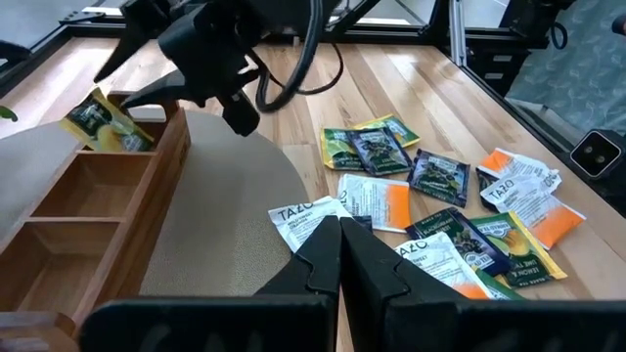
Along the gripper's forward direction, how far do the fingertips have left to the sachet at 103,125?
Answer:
20.0 centimeters
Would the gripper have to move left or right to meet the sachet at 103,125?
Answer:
left
